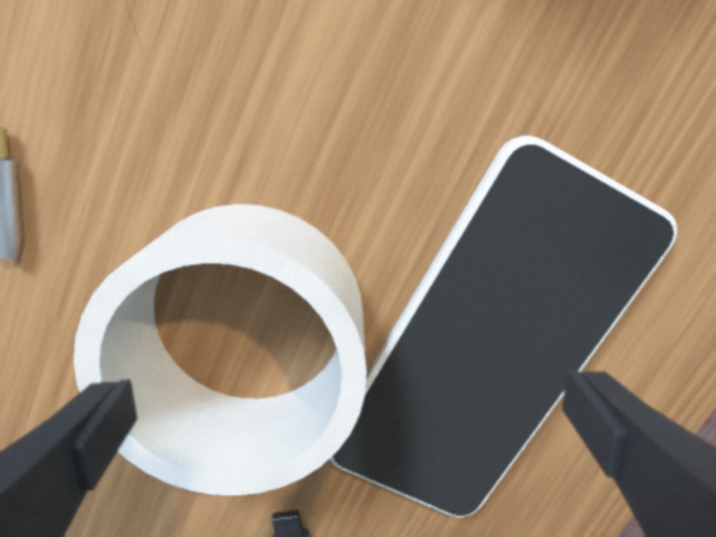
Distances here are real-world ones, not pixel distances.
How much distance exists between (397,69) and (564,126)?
0.209 feet

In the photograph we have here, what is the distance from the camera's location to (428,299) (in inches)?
7.96

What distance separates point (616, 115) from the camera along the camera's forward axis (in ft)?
0.623

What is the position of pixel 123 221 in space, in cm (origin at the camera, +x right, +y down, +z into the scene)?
(-8.8, -1.8, 20.0)

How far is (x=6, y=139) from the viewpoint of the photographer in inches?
7.27

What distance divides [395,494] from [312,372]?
0.237ft

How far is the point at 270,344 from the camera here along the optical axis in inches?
8.52

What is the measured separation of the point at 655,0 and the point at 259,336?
0.187 metres

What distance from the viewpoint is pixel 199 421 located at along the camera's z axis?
0.662ft

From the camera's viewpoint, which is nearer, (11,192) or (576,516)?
(11,192)

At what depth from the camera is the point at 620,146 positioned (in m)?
0.193

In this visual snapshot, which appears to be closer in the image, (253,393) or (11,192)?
(11,192)

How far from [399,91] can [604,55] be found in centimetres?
7.2

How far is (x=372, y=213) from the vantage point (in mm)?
200

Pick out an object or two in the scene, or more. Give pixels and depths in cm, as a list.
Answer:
- phone [501,325]: 20.6 cm
- plug [9,202]: 18.8 cm

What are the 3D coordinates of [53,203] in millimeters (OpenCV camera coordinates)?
(-113, -24, 197)

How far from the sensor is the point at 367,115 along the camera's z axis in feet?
0.619

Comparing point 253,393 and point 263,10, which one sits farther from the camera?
point 253,393
